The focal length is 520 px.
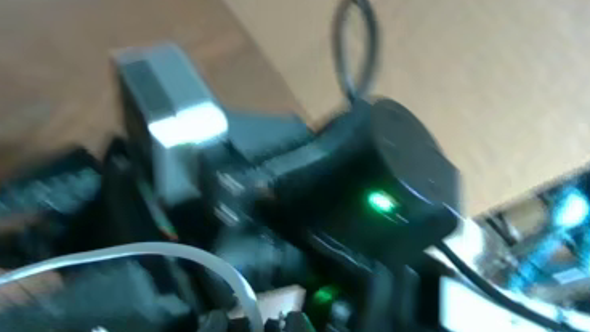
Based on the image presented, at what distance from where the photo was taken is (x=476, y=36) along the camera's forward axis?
81.3 centimetres

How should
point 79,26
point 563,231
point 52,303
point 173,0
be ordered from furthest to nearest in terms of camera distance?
point 563,231 > point 173,0 > point 79,26 > point 52,303

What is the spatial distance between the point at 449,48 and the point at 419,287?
2.046 feet

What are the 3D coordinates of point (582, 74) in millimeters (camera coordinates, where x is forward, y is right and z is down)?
(784, 418, -134)

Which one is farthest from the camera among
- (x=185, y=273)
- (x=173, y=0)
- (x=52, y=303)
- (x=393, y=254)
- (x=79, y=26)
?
(x=173, y=0)

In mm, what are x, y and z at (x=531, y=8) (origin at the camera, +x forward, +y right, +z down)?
(774, 342, -229)

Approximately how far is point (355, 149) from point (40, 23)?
522mm

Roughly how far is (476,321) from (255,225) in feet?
0.460

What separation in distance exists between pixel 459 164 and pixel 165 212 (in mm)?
760

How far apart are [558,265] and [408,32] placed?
7.548 ft

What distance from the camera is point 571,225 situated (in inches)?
121.21

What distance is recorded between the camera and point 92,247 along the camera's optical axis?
22.5cm

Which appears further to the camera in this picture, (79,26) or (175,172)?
(79,26)

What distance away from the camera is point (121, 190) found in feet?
0.720

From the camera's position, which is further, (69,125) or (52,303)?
(69,125)

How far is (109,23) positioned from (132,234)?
553 mm

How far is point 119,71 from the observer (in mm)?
184

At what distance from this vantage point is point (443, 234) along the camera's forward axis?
23.7 cm

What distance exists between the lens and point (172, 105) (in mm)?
176

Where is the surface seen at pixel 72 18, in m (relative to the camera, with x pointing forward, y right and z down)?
(0.637, -0.281, -0.187)

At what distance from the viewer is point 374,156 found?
8.56 inches

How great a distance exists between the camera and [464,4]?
80.1 cm

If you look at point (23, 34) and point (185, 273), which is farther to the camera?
point (23, 34)
